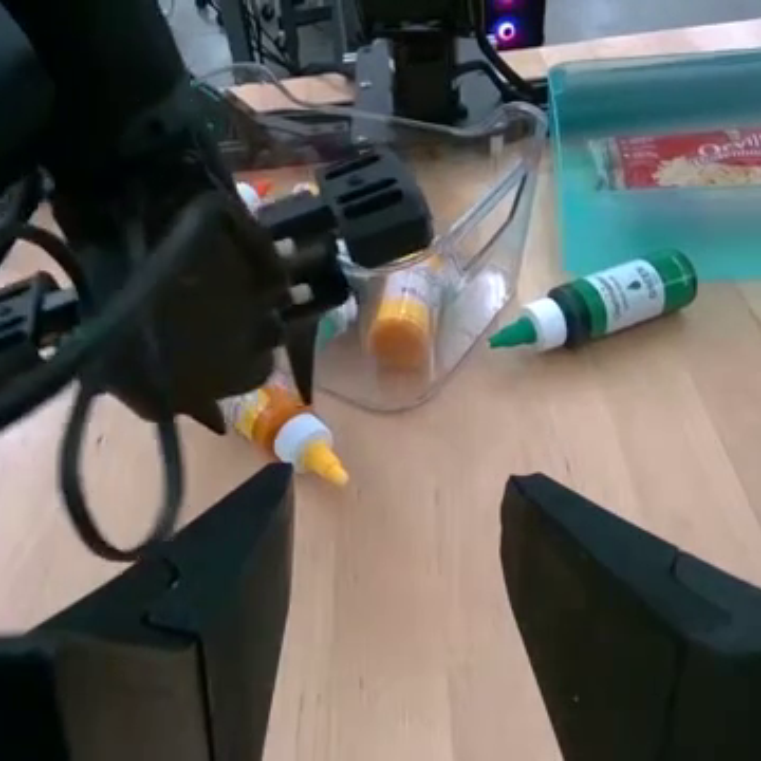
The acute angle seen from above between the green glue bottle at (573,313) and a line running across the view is 20°.
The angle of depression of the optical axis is 45°.
